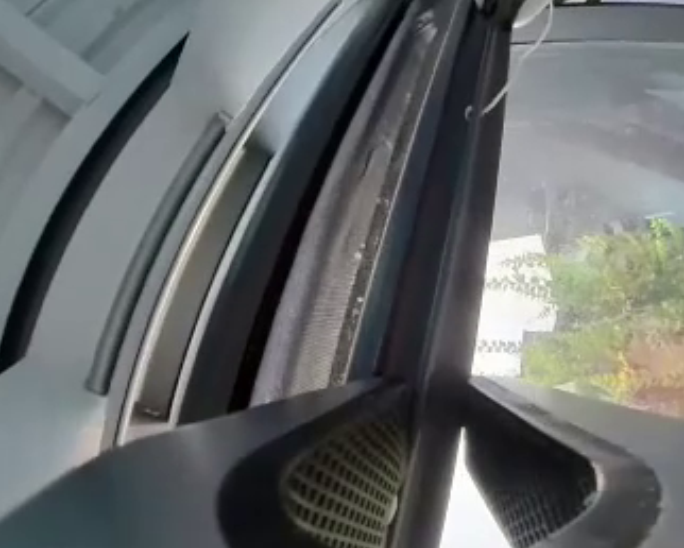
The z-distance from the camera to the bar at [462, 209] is 4.7 in.
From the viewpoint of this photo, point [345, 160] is 9.7 in away.
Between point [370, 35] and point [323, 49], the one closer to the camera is point [370, 35].
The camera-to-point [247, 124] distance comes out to 13.6 in.
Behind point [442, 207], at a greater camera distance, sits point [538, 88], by 7.8 in.
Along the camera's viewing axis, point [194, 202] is 12.6 in out.
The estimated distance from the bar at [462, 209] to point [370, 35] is 12.5 in.
